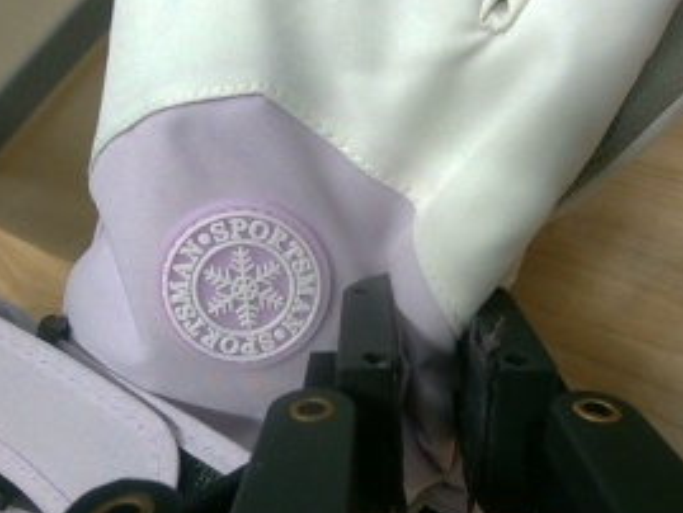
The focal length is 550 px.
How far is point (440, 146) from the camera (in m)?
0.09
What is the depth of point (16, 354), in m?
0.12
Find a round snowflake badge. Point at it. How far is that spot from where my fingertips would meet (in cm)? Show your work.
Where the fingertips would meet: at (410, 331), depth ≈ 11.2 cm
Round snowflake badge: at (250, 285), depth ≈ 9.4 cm
Forward = object depth − fingertip depth = 9.4 − 11.2 = -1.8 cm
Right of the fingertips ≈ -2.9 cm
Down from the fingertips ≈ -0.9 cm
Distance = √(forward² + right² + down²) = √((-1.8)² + (-2.9)² + (-0.9)²) = 3.5 cm
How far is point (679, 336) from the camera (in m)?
0.17
